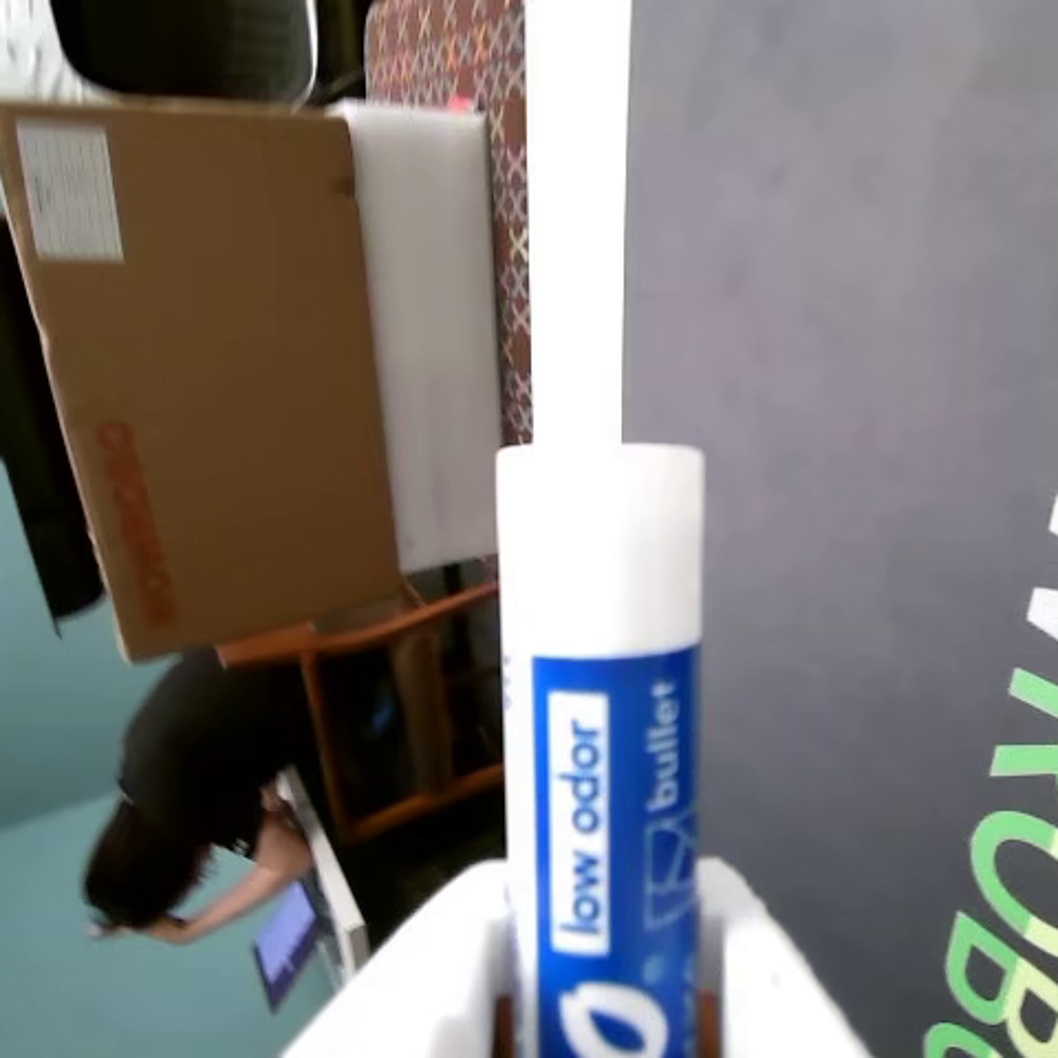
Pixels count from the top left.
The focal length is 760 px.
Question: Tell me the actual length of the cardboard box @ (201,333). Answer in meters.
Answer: 0.377 m

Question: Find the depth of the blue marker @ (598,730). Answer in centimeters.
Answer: 8.1 cm

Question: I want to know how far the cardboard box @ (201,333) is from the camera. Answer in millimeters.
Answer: 524 mm

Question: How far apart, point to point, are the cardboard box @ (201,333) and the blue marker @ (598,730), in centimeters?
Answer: 55.5 cm

